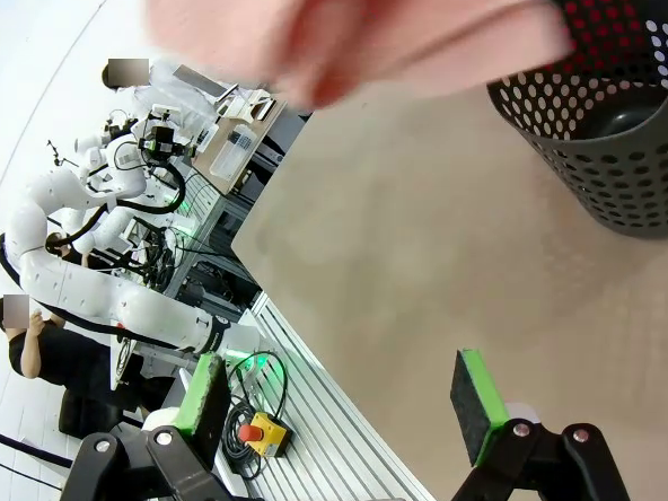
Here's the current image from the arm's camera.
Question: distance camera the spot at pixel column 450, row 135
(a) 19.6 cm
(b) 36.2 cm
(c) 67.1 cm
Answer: c

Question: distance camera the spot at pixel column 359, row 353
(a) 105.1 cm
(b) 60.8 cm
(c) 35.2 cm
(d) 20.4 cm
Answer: b

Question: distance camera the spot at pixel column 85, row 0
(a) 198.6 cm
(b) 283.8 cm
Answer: b

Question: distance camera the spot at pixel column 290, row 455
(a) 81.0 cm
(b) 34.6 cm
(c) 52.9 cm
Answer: a

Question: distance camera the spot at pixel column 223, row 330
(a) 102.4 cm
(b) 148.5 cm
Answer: a

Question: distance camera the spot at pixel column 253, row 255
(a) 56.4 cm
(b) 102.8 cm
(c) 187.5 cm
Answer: b

